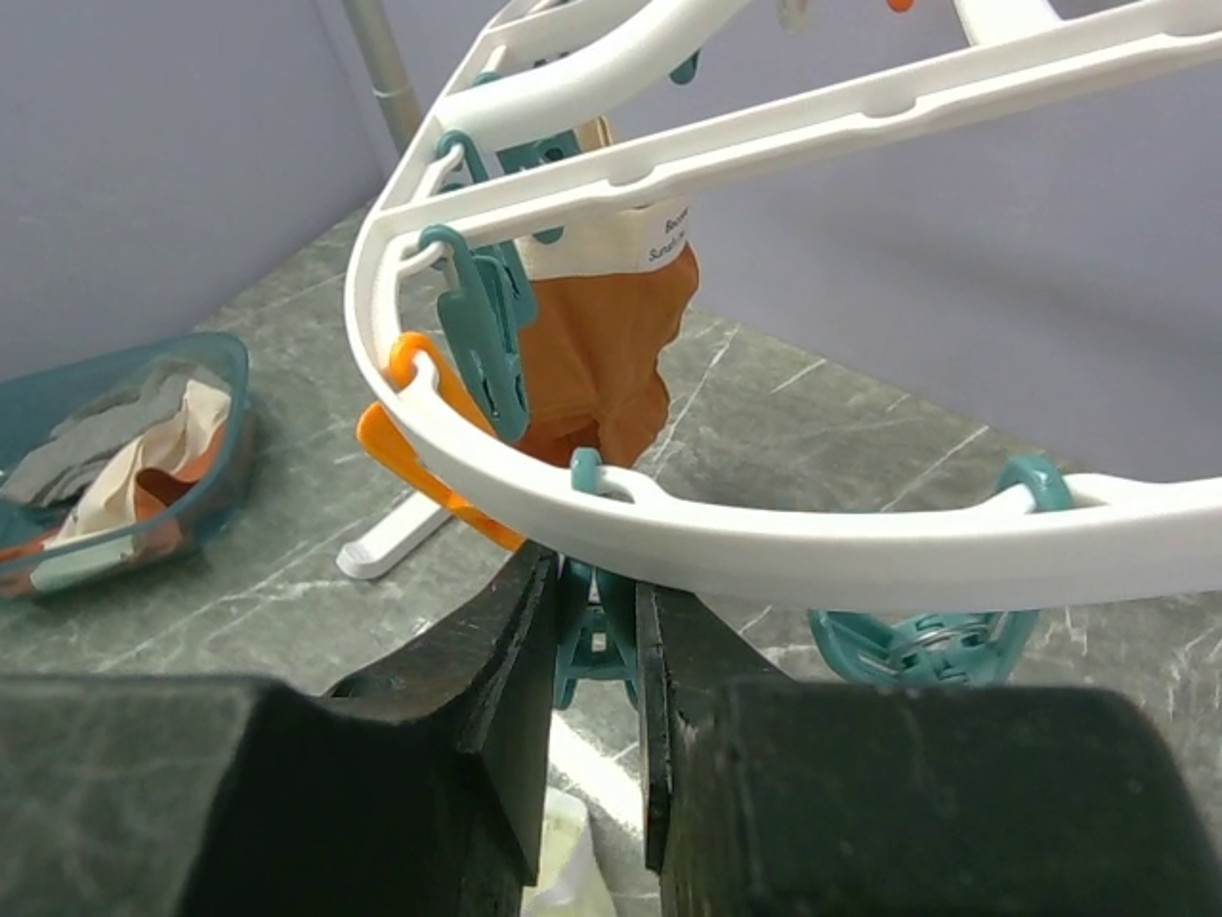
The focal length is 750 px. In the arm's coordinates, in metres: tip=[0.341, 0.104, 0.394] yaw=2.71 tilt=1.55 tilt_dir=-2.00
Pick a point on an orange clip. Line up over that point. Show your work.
Orange clip: at (379, 434)
Where the gripper would land: (598, 547)
Offset right in the picture ~ -0.049 m
Offset up in the picture ~ 0.027 m
Picture right, in the arm's axes = (cos(yaw), sin(yaw)) = (cos(2.71), sin(2.71)) = (-0.908, 0.418)
Picture up, in the arm's axes = (-sin(yaw), cos(yaw)) = (-0.418, -0.908)
Move = offset right * picture right + offset up * picture up = -0.049 * (-0.908, 0.418) + 0.027 * (-0.418, -0.908) = (0.033, -0.045) m
Target = tip + move = (0.341, 0.104) + (0.033, -0.045) = (0.374, 0.059) m
Length of the move = sqrt(0.033**2 + (-0.045)**2) = 0.056 m
Already lined up (within 0.02 m)? 0.056 >= 0.02, so no
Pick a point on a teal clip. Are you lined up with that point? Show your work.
Teal clip: at (604, 621)
Where the gripper would land: (598, 547)
Offset right in the picture ~ 0.002 m
Offset up in the picture ~ -0.019 m
Picture right, in the arm's axes = (cos(yaw), sin(yaw)) = (cos(2.71), sin(2.71)) = (-0.908, 0.418)
Picture up, in the arm's axes = (-sin(yaw), cos(yaw)) = (-0.418, -0.908)
Move = offset right * picture right + offset up * picture up = 0.002 * (-0.908, 0.418) + (-0.019) * (-0.418, -0.908) = (0.006, 0.018) m
Target = tip + move = (0.341, 0.104) + (0.006, 0.018) = (0.347, 0.122) m
Length of the move = sqrt(0.006**2 + 0.018**2) = 0.019 m
Lined up (within 0.02 m)? 0.019 < 0.02, so yes
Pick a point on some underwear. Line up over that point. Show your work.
Underwear: at (604, 362)
Where the gripper would land: (598, 547)
Offset right in the picture ~ -0.012 m
Offset up in the picture ~ 0.113 m
Picture right, in the arm's axes = (cos(yaw), sin(yaw)) = (cos(2.71), sin(2.71)) = (-0.908, 0.418)
Picture up, in the arm's axes = (-sin(yaw), cos(yaw)) = (-0.418, -0.908)
Move = offset right * picture right + offset up * picture up = -0.012 * (-0.908, 0.418) + 0.113 * (-0.418, -0.908) = (-0.036, -0.108) m
Target = tip + move = (0.341, 0.104) + (-0.036, -0.108) = (0.305, -0.004) m
Length of the move = sqrt((-0.036)**2 + (-0.108)**2) = 0.114 m
Already lined up (within 0.02 m)? 0.114 >= 0.02, so no
